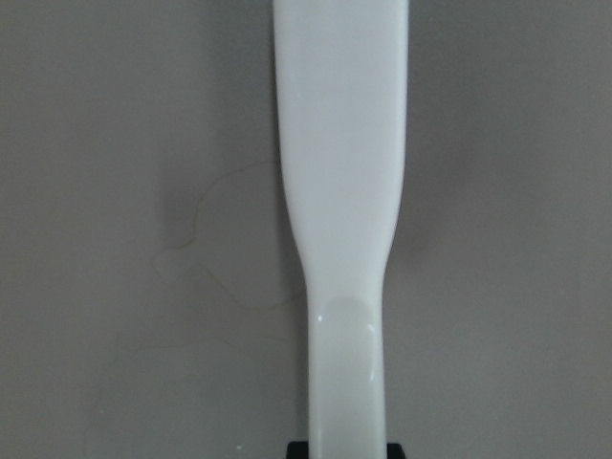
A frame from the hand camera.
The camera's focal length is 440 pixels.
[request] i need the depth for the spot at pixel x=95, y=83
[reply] In this image, the depth of the spot at pixel x=95, y=83 is roughly 19.6 cm.
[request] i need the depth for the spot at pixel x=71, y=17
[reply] In this image, the depth of the spot at pixel x=71, y=17 is roughly 19.2 cm.
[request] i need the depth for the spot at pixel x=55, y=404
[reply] In this image, the depth of the spot at pixel x=55, y=404 is roughly 22.2 cm.
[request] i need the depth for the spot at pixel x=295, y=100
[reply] In this image, the depth of the spot at pixel x=295, y=100 is roughly 16.6 cm.
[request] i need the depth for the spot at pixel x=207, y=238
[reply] In this image, the depth of the spot at pixel x=207, y=238 is roughly 20.7 cm.
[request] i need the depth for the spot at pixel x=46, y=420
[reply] In this image, the depth of the spot at pixel x=46, y=420 is roughly 22.4 cm.
